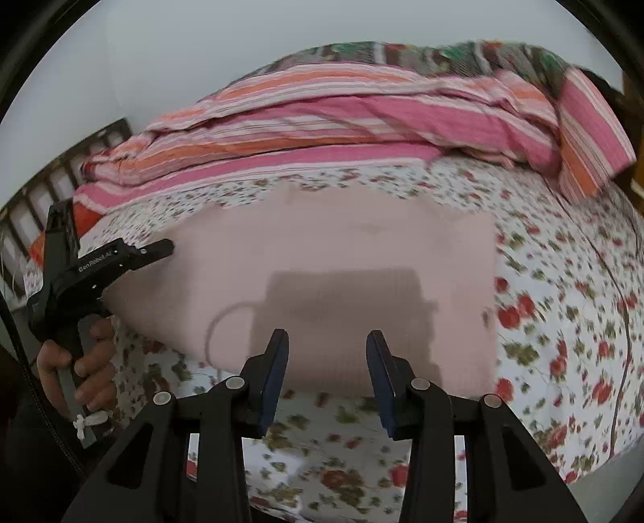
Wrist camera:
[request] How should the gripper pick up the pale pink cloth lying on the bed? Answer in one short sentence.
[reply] Pinch a small fold of the pink cloth near an edge and lift gently, without catching the sheet beneath.
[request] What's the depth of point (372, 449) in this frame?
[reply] About 5.5 in.
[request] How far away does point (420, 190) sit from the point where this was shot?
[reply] About 13.5 in.
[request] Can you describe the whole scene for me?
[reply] A pale pink piece of fabric is spread out on a bed with a floral sheet, with striped and patterned bedding bunched up behind it. Two black gripper fingers reach in from the bottom, and a hand holds a black device at the left. A slatted rail and a plain pale wall are in the background.
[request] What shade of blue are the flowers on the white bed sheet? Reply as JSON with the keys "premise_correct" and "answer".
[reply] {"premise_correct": false, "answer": "The flowers on the white sheet are red, not blue."}
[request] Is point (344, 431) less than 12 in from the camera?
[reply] Yes.
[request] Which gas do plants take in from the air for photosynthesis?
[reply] Carbon dioxide
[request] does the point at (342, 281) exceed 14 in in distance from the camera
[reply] No.
